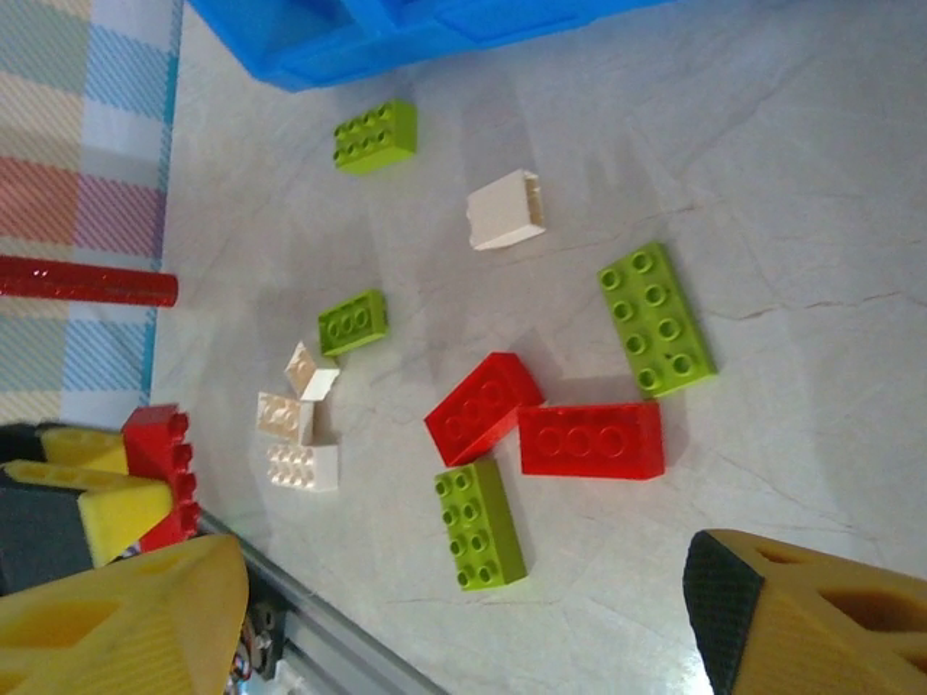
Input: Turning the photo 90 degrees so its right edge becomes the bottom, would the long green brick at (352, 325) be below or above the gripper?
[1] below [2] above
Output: [2] above
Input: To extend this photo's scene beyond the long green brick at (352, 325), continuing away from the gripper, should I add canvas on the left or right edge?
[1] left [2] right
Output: [1] left
